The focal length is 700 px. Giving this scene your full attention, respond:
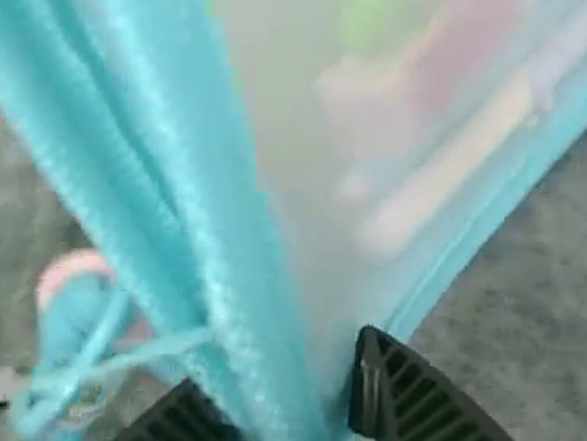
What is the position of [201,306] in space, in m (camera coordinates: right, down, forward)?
(-0.015, 0.014, 0.114)

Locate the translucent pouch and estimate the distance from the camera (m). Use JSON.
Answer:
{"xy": [449, 102], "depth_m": 0.177}

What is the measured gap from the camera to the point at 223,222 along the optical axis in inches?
4.19

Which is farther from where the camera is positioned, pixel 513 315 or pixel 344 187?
pixel 513 315

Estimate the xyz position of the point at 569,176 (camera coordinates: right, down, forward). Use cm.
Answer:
(8.6, -1.4, 21.3)

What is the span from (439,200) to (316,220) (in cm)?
3.6

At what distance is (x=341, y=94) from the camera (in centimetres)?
16.4

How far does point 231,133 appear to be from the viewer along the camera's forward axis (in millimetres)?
106

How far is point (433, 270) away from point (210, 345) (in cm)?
8.1

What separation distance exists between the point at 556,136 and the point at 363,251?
0.071m

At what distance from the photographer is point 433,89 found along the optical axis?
0.575 ft

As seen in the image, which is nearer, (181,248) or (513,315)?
(181,248)

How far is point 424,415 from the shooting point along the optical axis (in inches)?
4.20

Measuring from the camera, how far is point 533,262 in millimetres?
208

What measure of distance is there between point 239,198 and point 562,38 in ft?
0.417

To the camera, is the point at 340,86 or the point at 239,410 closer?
the point at 239,410

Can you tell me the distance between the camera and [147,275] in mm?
110

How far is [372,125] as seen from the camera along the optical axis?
16.9 cm
